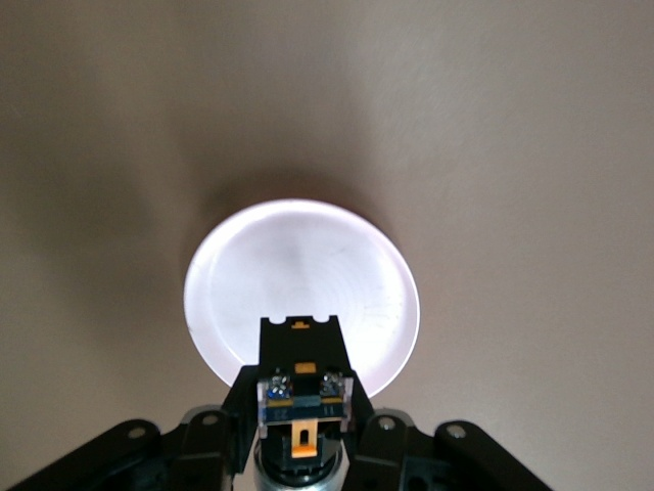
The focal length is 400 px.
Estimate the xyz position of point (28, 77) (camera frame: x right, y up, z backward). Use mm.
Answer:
(-221, 125, -287)

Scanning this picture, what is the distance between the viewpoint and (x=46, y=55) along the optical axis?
0.281 m

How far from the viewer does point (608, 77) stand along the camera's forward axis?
10.19 inches

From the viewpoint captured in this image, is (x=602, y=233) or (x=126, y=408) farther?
(x=126, y=408)

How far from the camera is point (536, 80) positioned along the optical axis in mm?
262

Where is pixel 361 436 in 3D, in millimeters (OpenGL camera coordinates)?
(9, -55, -115)

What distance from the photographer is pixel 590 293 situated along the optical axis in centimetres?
30.5

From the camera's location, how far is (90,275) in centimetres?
33.3

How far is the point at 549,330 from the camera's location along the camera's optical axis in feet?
1.042

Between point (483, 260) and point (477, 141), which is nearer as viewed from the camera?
point (477, 141)

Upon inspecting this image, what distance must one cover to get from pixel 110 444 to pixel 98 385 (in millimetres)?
317

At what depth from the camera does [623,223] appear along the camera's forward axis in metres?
0.287

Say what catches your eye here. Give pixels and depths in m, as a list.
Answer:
- orange switch [305,451]: 0.129 m
- plate [307,272]: 0.316 m

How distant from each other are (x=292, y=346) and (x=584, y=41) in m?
0.269

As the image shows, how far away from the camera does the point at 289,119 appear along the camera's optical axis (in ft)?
0.926

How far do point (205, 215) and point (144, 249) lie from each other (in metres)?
0.062

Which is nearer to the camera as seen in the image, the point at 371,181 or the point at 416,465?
the point at 416,465

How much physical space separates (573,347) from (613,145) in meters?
0.160
